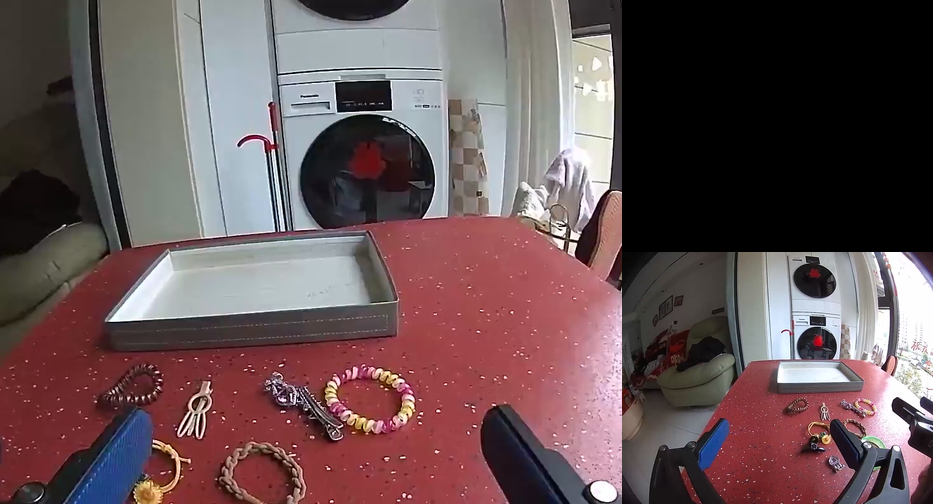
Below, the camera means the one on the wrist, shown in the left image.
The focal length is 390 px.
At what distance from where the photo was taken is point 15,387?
31.4 cm

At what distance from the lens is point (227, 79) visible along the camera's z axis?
1.33 meters

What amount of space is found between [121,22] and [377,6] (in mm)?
847

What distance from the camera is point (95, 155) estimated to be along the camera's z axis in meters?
1.12

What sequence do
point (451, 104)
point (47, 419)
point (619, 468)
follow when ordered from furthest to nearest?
1. point (451, 104)
2. point (47, 419)
3. point (619, 468)

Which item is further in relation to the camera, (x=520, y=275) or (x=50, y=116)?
(x=50, y=116)

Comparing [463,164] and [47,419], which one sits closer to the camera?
[47,419]

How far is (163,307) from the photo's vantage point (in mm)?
444

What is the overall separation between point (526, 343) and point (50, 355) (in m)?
0.51

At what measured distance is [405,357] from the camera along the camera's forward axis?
32.4 cm

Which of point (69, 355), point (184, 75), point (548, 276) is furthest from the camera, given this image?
point (184, 75)

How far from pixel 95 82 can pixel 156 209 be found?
0.48 metres

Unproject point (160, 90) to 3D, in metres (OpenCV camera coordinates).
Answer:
(-0.448, -0.499, 1.044)

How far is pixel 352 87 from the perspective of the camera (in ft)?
4.26

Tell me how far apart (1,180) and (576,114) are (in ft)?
7.94

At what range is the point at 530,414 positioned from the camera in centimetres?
23.6

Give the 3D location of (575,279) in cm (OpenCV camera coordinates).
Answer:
(34.2, 2.6, 42.0)

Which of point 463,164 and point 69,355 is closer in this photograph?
point 69,355

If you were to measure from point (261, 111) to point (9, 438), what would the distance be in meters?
1.32

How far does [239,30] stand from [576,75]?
1.24 metres

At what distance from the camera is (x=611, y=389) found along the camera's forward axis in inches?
9.41

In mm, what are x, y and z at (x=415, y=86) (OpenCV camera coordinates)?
(374, -612, 1290)

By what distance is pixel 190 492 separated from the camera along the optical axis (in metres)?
0.20
